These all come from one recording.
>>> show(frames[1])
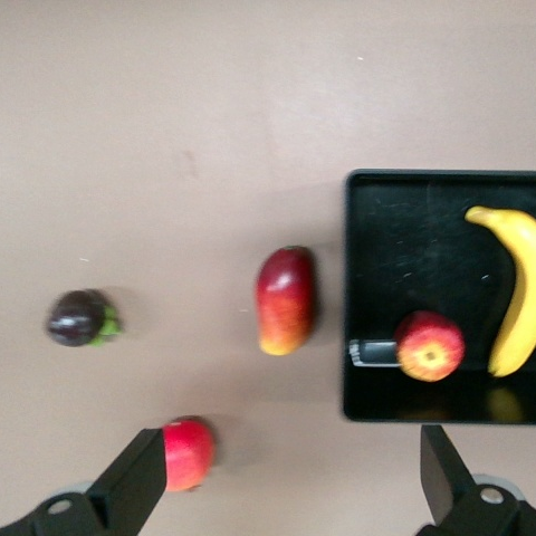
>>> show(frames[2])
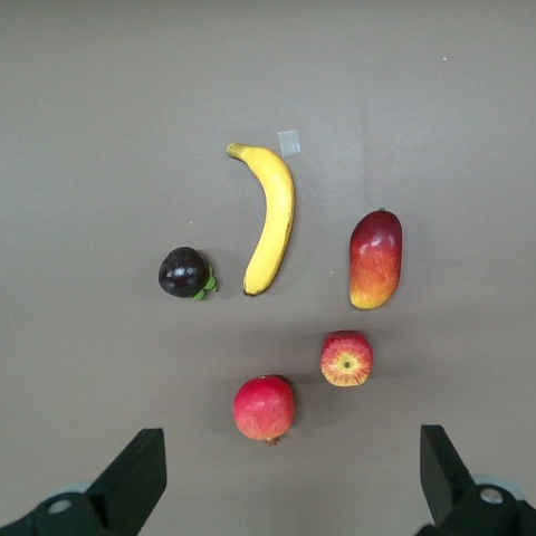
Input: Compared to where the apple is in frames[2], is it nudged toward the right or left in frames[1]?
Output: right
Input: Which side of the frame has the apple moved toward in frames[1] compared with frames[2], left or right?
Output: right
